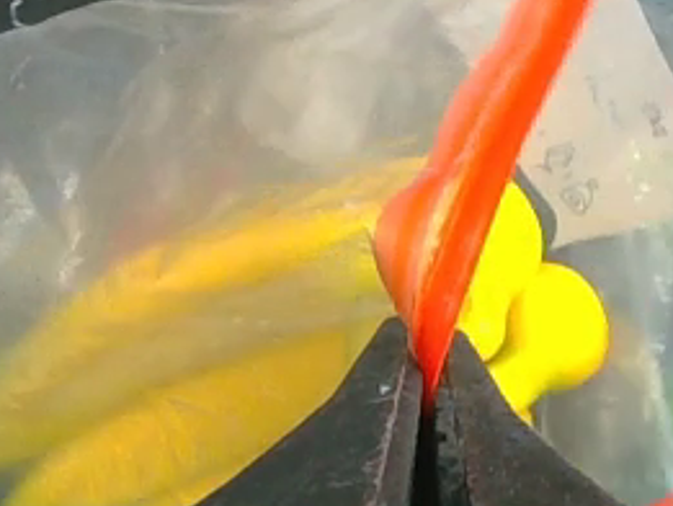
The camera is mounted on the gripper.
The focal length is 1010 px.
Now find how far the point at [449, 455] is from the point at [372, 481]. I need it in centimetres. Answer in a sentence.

Measured point to point, the point at [372, 481] and the point at [449, 455] are 1.0 cm apart.

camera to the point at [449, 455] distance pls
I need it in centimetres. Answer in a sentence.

The camera sees the point at [449, 455] at a depth of 9.5 cm.

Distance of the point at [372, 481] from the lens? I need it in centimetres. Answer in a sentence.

The point at [372, 481] sits 8.9 cm from the camera.

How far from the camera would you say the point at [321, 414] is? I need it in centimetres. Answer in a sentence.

From where the picture was taken, the point at [321, 414] is about 10.7 cm away.

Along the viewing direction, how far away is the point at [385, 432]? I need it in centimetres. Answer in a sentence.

Along the camera's viewing axis, the point at [385, 432] is 10.1 cm out.

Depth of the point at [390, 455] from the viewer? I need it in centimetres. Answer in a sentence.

The z-distance from the camera to the point at [390, 455] is 9.5 cm.

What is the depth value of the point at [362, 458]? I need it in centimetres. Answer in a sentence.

The picture puts the point at [362, 458] at a depth of 9.4 cm.

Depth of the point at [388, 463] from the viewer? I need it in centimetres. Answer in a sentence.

The estimated depth of the point at [388, 463] from the camera is 9.3 cm.

